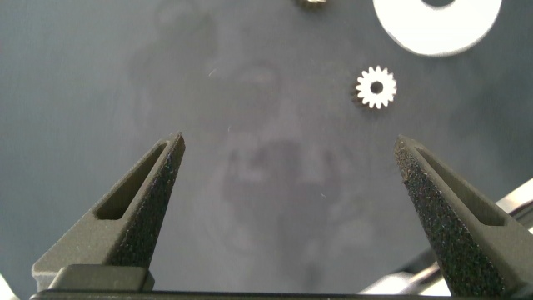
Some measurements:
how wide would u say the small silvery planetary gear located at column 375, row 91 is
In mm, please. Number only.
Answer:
42
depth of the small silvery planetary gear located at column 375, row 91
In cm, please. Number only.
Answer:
29.1
